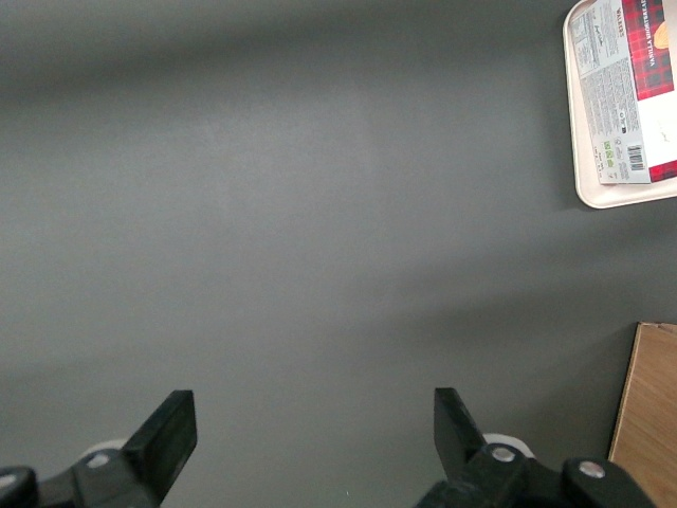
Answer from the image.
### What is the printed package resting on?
The printed package is on a pale tray.

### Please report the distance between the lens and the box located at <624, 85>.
43.1 cm.

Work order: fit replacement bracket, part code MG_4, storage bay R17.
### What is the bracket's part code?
MG_4

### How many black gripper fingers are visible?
Two

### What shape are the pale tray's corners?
Rounded

